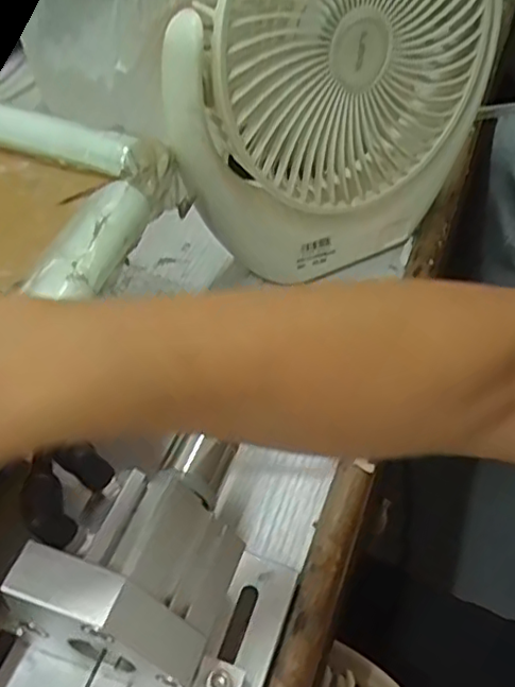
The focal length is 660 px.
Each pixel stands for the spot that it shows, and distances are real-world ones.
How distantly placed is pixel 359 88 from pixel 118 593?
305 millimetres

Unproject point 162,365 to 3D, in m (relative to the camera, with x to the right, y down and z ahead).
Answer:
(-0.027, 0.008, 0.193)

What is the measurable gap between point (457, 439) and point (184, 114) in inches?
8.70

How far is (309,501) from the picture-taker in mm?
344

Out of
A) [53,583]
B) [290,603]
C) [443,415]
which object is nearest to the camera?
[53,583]

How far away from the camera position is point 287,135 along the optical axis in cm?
39.1

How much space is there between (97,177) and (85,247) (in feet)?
0.23

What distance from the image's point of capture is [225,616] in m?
0.28

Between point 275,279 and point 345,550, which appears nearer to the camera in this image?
point 345,550

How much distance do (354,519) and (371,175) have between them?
0.22 metres

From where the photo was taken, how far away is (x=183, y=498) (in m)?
0.26

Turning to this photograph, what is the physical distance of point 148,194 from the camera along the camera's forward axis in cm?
34.0

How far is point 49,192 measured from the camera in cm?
35.0

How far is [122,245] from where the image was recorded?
312mm

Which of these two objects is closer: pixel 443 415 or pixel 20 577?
pixel 20 577

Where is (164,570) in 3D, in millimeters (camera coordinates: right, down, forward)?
(-35, 86, 238)

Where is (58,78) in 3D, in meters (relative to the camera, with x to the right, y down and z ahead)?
(-0.133, -0.173, 0.499)

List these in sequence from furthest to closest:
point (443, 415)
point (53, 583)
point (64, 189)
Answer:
point (64, 189) → point (443, 415) → point (53, 583)

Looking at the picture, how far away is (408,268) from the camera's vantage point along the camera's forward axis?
1.526 feet

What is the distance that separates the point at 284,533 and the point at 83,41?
35.3 centimetres

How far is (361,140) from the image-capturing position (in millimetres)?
413

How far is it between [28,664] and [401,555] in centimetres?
78.4

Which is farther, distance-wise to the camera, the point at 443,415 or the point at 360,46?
the point at 360,46
